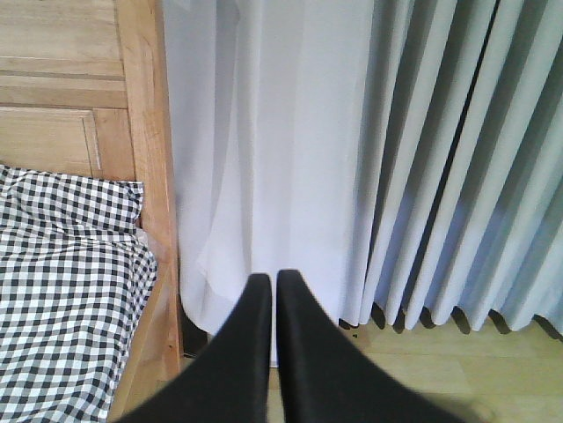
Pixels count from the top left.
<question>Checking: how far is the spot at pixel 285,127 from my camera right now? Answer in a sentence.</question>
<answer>As far as I can tell, the spot at pixel 285,127 is 92.7 centimetres from the camera.</answer>
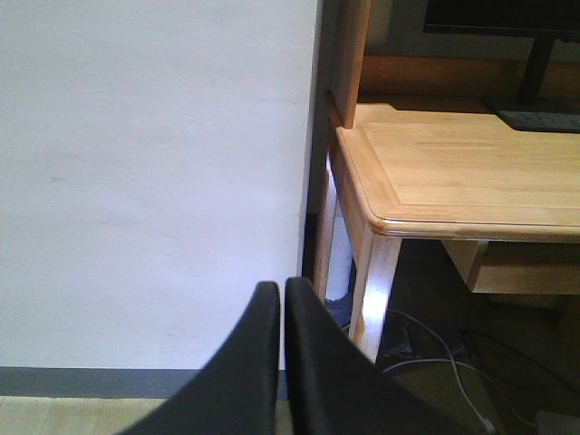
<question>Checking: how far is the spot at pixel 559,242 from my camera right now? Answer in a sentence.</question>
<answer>As far as I can tell, the spot at pixel 559,242 is 54.6 centimetres from the camera.</answer>
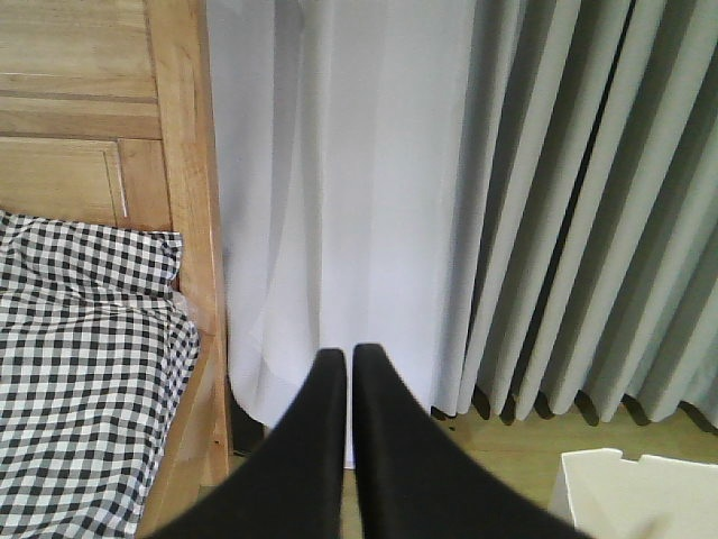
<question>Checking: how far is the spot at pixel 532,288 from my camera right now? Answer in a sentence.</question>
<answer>As far as I can tell, the spot at pixel 532,288 is 117.8 centimetres from the camera.</answer>
